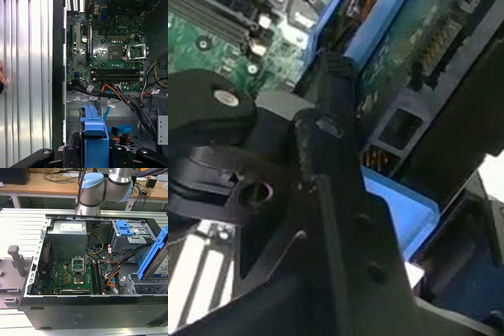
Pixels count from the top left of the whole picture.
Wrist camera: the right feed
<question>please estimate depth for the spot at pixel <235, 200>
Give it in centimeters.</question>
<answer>11.4 centimeters.</answer>
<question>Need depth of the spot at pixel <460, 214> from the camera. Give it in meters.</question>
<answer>0.131 meters.</answer>
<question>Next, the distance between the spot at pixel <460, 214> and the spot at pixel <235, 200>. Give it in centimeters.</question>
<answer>4.9 centimeters.</answer>
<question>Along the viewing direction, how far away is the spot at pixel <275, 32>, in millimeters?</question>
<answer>421 millimeters.</answer>
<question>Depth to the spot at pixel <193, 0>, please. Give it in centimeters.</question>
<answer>40.9 centimeters.</answer>
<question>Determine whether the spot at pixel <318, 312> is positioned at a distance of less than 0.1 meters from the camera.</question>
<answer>Yes.</answer>
